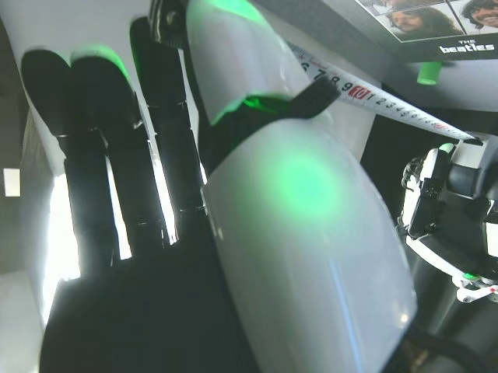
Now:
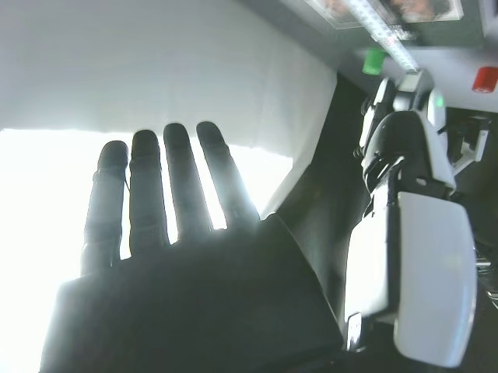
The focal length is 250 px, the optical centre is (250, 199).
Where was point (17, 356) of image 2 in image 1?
out of view
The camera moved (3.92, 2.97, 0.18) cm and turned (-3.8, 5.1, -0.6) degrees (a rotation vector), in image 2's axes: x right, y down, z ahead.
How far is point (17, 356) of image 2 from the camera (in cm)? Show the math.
In image 1: out of view, so can't triangulate
Estimated depth ≈ 39.1 cm
